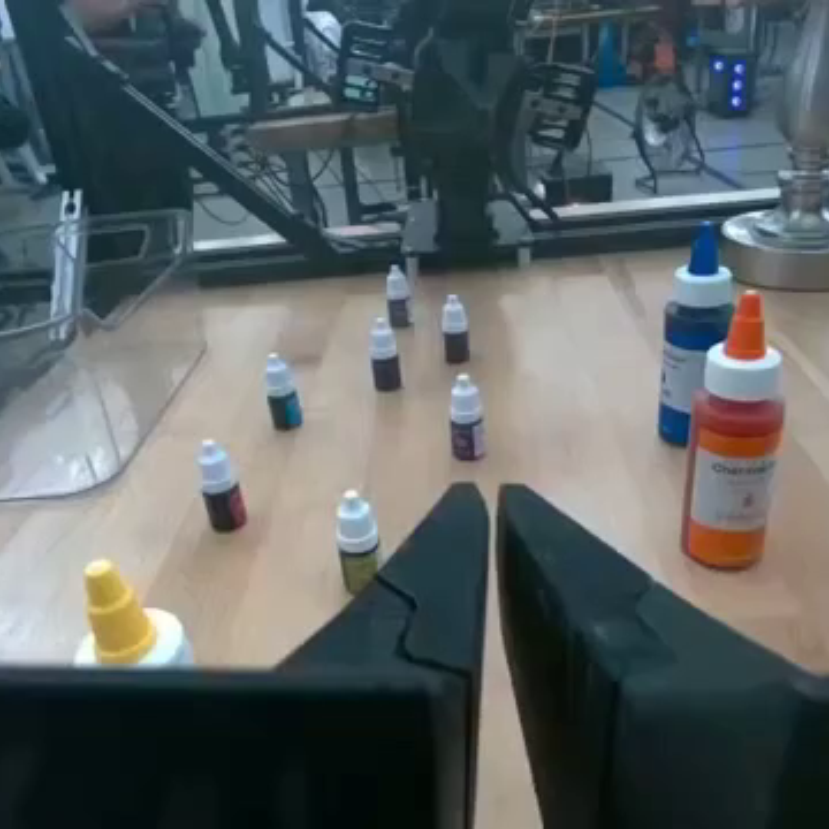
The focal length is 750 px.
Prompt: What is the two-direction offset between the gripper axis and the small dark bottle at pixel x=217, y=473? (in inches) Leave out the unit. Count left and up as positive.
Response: [4.3, -4.1]

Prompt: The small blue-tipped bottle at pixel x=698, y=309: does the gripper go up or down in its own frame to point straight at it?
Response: down

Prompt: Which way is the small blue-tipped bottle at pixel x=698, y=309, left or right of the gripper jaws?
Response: right

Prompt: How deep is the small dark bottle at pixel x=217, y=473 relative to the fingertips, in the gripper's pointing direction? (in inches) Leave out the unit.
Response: 9.5

